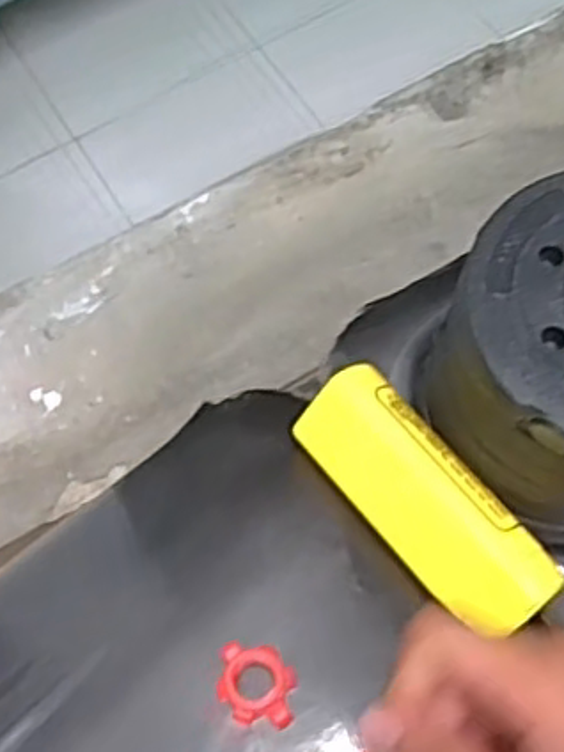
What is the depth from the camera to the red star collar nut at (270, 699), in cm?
56.0
